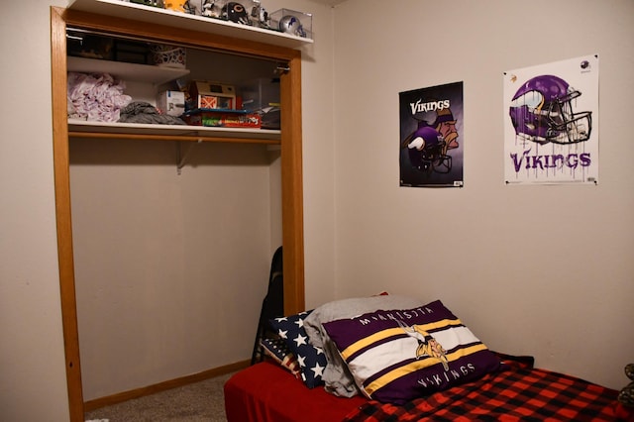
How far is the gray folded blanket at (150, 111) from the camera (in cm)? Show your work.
Opposite edges: (118, 119), (185, 123)
True size ~ 36.5 cm
Apparent size = sqrt((185 - 118)**2 + (123 - 119)**2) = 67 px
Focal length ~ 520 px
Depth = focal length * true size / apparent size = 520 * 36.5 / 67 = 283.3 cm
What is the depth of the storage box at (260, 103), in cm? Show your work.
Opposite edges: (263, 77), (263, 128)
True size ~ 31.9 cm
Apparent size = 128 - 77 = 51 px
Depth = focal length * true size / apparent size = 520 * 31.9 / 51 = 325.3 cm
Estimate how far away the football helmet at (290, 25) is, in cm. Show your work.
Opposite edges: (278, 26), (306, 33)
True size ~ 15.0 cm
Apparent size = sqrt((306 - 278)**2 + (33 - 26)**2) = 29 px
Depth = focal length * true size / apparent size = 520 * 15.0 / 29 = 269.0 cm
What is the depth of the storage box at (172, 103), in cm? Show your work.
Opposite edges: (157, 103), (185, 102)
True size ~ 16.2 cm
Apparent size = sqrt((185 - 157)**2 + (103 - 102)**2) = 28 px
Depth = focal length * true size / apparent size = 520 * 16.2 / 28 = 300.9 cm
